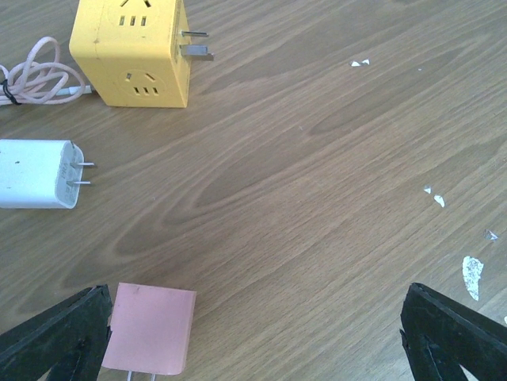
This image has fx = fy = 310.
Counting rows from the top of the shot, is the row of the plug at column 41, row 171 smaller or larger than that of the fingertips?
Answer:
Smaller.
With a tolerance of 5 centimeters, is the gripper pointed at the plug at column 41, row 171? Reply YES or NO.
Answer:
NO.
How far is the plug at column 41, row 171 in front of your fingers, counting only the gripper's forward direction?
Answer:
Roughly 10.2 centimeters.
